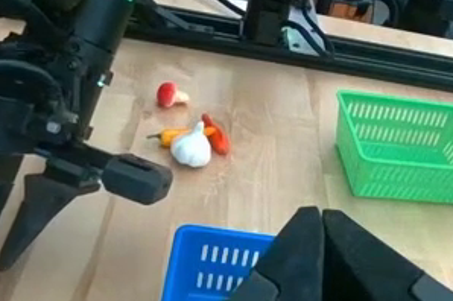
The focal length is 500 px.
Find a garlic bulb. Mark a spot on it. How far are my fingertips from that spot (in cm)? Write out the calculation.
Where the fingertips would meet: at (323, 229), depth ≈ 10.9 cm
Garlic bulb: at (190, 148), depth ≈ 44.6 cm
Ahead = object depth − fingertip depth = 44.6 − 10.9 = 33.7 cm
Right of the fingertips ≈ -8.7 cm
Down from the fingertips ≈ -1.6 cm
Total distance = √(ahead² + right² + down²) = √(33.7² + (-8.7)² + (-1.6)²) = 34.8 cm
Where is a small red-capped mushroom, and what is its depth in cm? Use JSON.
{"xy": [171, 96], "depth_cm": 51.0}
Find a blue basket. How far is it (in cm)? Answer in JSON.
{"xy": [215, 256], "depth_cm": 33.9}
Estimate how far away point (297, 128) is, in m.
0.54
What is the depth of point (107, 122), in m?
0.48
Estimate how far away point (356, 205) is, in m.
0.47
